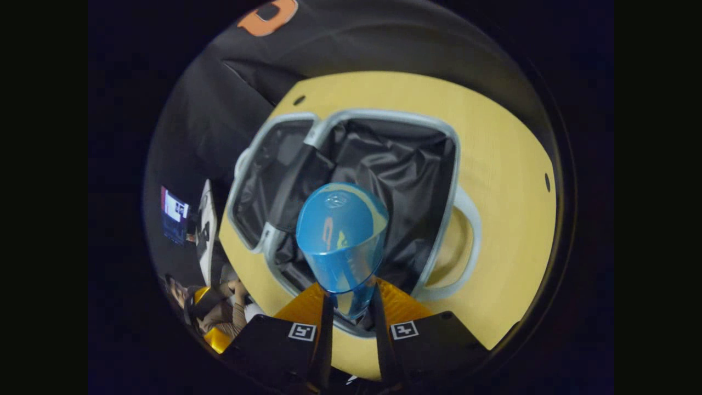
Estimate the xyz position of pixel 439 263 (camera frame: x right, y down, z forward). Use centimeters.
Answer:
(14.0, 8.3, 23.6)

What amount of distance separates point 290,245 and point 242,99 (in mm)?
714

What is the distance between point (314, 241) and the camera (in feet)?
0.222

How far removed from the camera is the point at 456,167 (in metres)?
0.184

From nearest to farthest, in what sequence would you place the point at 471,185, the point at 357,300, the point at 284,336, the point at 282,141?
the point at 284,336
the point at 357,300
the point at 471,185
the point at 282,141

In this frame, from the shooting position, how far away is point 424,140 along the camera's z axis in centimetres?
22.7

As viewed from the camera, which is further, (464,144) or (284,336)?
(464,144)

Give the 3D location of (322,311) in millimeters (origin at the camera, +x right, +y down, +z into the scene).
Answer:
(-14, 63, 89)

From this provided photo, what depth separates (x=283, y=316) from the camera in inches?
3.19

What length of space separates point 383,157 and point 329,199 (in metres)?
0.222

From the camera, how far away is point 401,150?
252 mm

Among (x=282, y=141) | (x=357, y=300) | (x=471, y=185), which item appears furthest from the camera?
(x=282, y=141)

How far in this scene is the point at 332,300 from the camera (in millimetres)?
101

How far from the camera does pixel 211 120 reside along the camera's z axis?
1.834 feet

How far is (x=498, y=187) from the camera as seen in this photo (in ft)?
0.681

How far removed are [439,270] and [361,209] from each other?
0.763 feet

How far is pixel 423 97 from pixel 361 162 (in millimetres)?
225

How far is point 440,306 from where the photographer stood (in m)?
0.212

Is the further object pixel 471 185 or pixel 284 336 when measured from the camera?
pixel 471 185

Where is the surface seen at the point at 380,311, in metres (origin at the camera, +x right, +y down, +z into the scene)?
(0.020, 0.063, 0.089)

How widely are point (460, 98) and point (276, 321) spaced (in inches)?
18.55

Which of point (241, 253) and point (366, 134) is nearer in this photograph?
point (366, 134)

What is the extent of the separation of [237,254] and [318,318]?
1.427 feet
